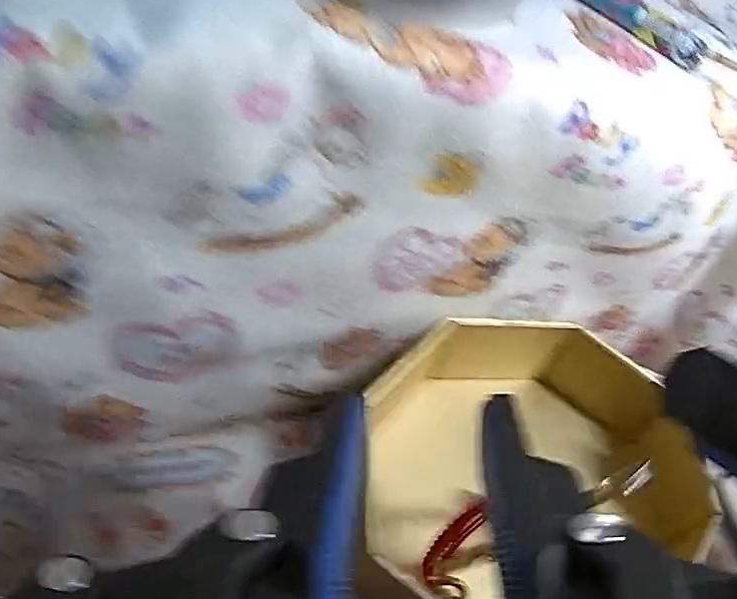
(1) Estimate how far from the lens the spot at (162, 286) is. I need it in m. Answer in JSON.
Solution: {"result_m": 0.146}
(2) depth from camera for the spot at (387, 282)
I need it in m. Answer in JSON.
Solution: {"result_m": 0.181}
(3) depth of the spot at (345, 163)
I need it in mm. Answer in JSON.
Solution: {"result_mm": 137}
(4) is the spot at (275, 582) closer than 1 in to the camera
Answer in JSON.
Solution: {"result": false}
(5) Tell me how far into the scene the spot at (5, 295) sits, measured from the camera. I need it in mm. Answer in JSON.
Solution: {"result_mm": 127}
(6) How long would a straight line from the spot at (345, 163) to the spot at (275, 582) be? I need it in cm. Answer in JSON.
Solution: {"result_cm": 9.3}
